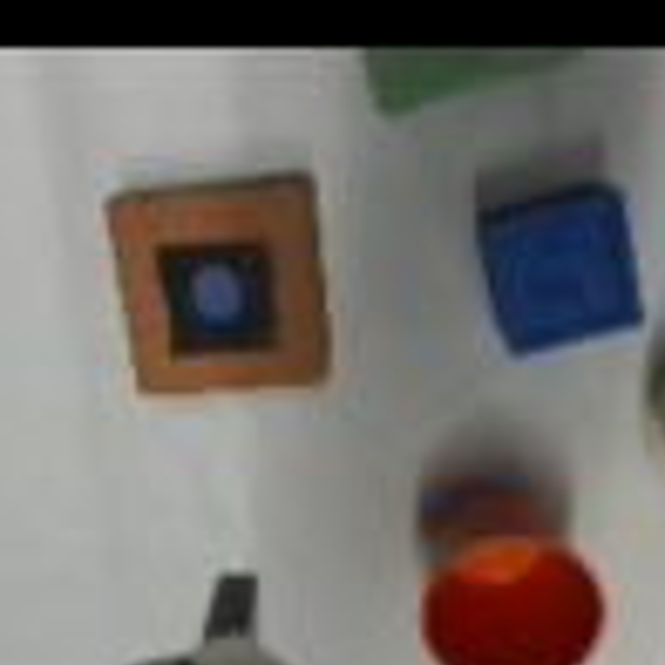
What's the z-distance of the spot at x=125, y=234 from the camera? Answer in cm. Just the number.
37.4
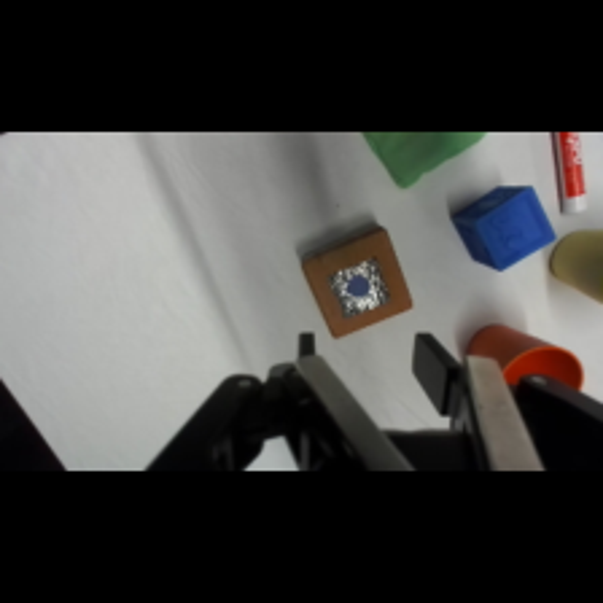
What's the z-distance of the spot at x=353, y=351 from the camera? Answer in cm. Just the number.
38.9
